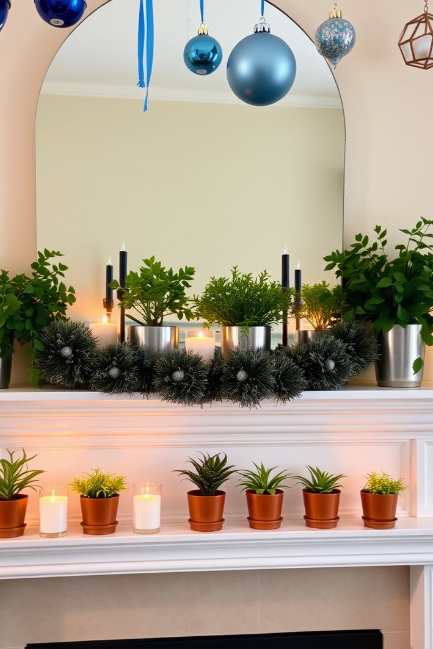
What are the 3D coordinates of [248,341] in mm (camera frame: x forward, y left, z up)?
(1664, -77, -41)

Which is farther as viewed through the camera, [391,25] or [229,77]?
[391,25]

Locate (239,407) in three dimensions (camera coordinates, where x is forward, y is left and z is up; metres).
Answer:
(1.69, -0.05, -0.20)

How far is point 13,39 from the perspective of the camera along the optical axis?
182cm

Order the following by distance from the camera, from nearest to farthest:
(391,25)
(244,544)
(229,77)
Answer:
(229,77)
(244,544)
(391,25)

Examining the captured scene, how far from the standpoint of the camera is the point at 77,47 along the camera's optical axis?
1.80m

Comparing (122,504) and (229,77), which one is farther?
(122,504)

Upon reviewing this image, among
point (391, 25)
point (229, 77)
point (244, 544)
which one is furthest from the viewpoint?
point (391, 25)

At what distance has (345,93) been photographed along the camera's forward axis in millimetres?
1959

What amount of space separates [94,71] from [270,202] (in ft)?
1.84

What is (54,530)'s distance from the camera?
1.58 meters

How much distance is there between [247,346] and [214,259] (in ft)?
0.96

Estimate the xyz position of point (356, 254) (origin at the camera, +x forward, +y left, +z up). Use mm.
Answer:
(1837, -364, 183)

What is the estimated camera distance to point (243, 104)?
6.11 ft

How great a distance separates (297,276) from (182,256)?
0.31 m

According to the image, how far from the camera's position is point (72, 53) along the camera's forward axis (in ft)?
5.90

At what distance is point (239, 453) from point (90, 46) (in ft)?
3.63

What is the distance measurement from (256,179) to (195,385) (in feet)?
2.09

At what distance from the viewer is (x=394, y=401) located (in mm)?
1708

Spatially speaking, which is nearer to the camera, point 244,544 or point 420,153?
point 244,544

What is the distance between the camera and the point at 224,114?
1.86 m

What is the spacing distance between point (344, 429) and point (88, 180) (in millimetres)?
910

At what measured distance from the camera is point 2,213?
180 centimetres
